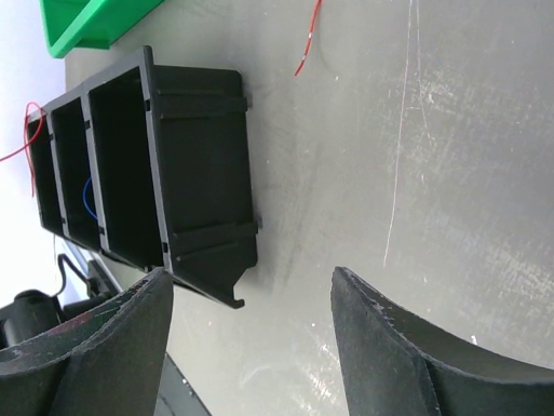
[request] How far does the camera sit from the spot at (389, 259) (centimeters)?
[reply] 23.7 centimeters
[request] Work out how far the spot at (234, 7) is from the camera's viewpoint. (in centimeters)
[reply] 30.6 centimeters
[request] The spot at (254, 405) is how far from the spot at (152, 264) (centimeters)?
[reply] 15.2 centimeters
